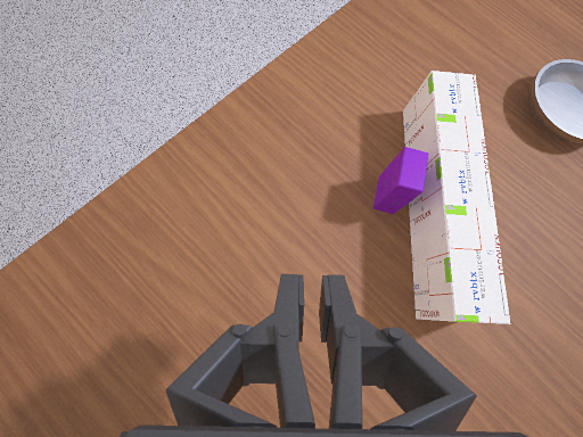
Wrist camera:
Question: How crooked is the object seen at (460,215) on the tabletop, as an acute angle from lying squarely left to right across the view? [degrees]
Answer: About 87 deg

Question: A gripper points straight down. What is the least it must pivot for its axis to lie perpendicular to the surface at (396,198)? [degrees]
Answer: About 90 deg

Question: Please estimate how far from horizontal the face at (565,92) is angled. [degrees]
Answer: About 0 deg

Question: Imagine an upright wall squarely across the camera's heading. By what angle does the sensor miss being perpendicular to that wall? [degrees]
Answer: About 17 deg

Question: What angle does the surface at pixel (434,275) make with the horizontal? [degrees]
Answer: About 90 deg

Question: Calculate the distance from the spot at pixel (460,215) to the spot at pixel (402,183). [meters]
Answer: About 0.046 m

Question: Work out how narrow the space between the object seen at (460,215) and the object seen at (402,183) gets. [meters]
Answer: About 0.008 m

